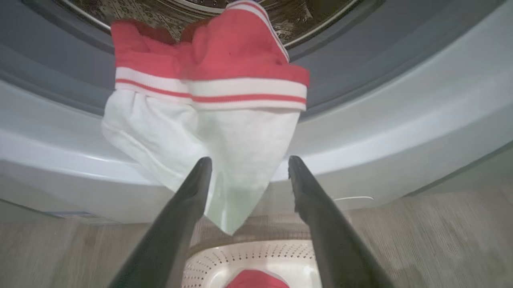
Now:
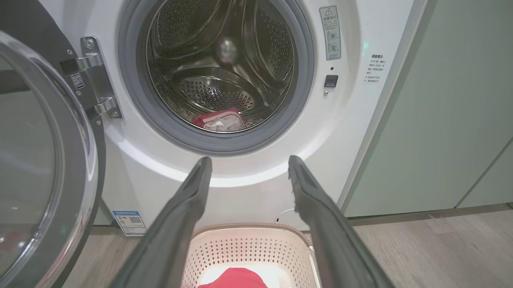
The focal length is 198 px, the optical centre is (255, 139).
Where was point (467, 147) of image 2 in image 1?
out of view
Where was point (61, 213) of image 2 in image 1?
out of view
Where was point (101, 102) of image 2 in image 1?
out of view
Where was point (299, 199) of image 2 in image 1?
on the gripper
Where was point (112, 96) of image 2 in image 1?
out of view
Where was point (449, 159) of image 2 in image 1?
out of view
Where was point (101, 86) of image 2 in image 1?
out of view
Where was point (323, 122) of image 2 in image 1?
out of view
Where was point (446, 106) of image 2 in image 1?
out of view
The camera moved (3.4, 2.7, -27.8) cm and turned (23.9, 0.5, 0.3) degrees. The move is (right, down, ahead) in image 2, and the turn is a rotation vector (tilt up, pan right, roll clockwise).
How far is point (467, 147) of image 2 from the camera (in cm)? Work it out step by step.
Match in image 1: out of view, so can't triangulate
Estimated depth: about 47.3 cm
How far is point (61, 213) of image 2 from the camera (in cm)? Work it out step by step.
Match in image 1: out of view, so can't triangulate
Estimated depth: about 23.5 cm
